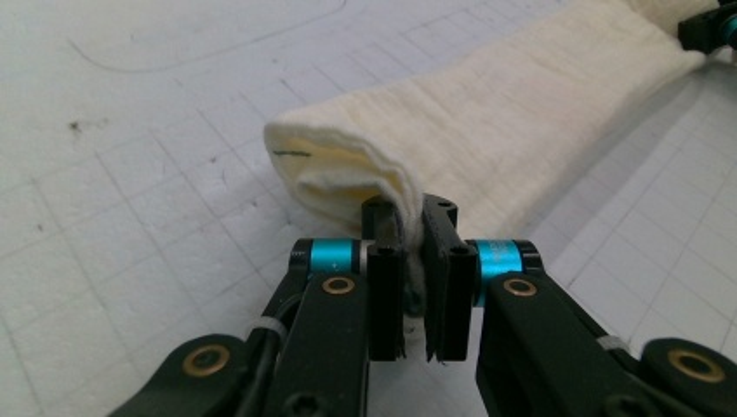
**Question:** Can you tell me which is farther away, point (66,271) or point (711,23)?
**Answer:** Point (711,23).

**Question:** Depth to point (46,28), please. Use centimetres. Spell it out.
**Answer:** Seventeen centimetres.

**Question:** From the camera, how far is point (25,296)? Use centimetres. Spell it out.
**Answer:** Ten centimetres.

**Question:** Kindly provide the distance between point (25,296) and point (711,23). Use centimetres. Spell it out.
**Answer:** Thirty-five centimetres.

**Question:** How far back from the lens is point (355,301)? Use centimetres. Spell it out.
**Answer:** Six centimetres.

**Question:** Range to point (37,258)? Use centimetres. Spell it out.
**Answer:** Eleven centimetres.

